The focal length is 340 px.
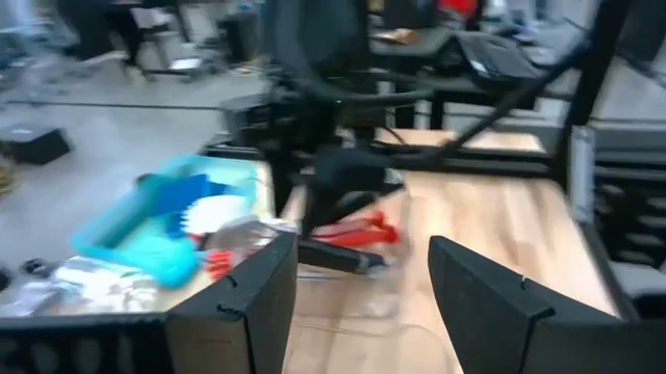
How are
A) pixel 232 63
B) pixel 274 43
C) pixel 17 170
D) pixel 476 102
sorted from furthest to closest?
pixel 232 63 → pixel 17 170 → pixel 476 102 → pixel 274 43

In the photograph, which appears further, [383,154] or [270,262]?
[383,154]

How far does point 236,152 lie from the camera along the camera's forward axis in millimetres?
767

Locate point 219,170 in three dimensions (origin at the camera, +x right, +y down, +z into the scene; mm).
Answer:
(-225, -36, 648)

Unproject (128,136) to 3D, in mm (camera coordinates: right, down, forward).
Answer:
(-1791, -457, 2888)

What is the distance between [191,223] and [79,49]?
4.886 m

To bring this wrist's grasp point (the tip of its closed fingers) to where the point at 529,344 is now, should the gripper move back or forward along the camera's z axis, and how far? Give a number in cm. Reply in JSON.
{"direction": "back", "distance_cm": 5.0}

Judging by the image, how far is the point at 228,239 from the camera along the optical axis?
351 mm

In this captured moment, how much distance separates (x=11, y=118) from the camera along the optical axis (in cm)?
326.0

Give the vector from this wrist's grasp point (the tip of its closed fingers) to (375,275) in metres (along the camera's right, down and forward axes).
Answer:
(0.045, 0.102, 0.362)

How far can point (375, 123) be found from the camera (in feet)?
2.210

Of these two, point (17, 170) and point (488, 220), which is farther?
point (17, 170)

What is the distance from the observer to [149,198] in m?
0.610

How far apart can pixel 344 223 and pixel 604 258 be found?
1.192 ft

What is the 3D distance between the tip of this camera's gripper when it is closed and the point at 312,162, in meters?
0.193

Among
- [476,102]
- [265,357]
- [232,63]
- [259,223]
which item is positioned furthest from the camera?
[232,63]

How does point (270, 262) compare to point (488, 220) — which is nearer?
point (270, 262)

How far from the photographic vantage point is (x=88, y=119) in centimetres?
326.2

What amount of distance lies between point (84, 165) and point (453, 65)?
2744 millimetres

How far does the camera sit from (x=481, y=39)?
1.021 meters

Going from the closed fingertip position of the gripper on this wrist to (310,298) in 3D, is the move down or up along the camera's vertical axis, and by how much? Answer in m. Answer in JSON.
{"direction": "down", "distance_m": 0.127}

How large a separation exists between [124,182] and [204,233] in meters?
2.339

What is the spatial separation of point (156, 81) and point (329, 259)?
4.532 metres

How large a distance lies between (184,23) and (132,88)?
1.011 meters

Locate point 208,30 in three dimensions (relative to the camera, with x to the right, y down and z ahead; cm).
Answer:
(-158.5, -198.1, 416.7)

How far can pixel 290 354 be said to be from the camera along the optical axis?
0.390m

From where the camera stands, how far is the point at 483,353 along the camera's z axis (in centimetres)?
7.5
